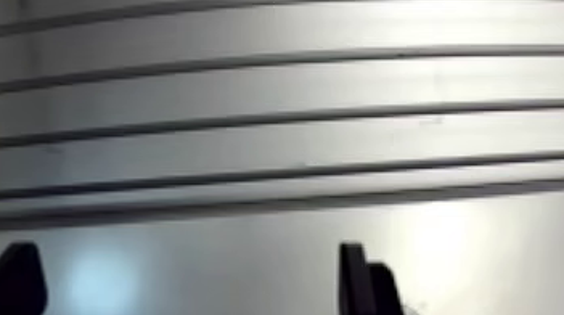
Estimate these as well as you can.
the spot at <182, 251> observed depth: 0.54 meters.
real distance the spot at <339, 145> to the spot at <214, 130>: 0.11 meters.
the spot at <494, 24> to the spot at <32, 137> dist: 0.41 meters.
